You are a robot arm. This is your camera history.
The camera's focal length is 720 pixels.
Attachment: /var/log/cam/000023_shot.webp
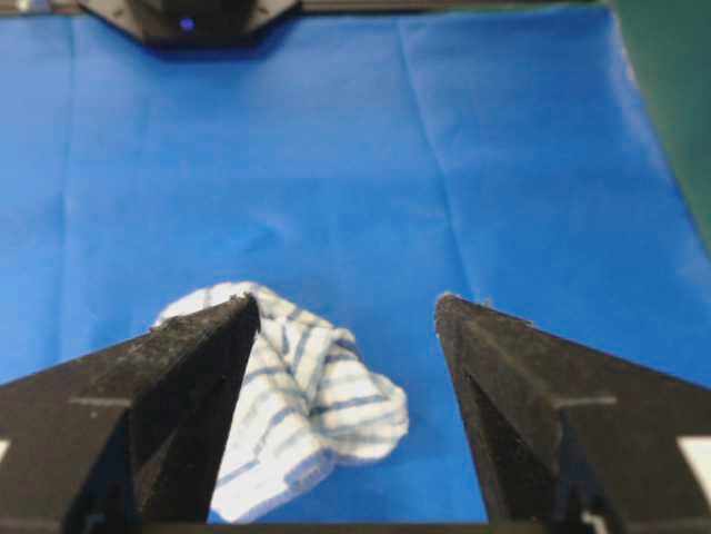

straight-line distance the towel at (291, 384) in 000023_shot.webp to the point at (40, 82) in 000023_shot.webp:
0.374 m.
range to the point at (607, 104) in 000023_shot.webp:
0.629 m.
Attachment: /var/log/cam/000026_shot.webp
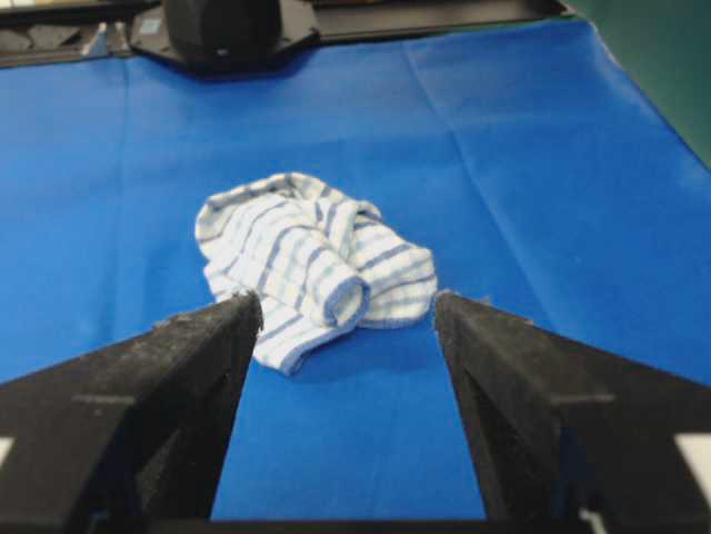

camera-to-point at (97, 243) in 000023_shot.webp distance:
0.503 m.
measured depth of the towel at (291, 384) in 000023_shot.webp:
0.390 m.
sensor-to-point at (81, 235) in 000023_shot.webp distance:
0.506 m.
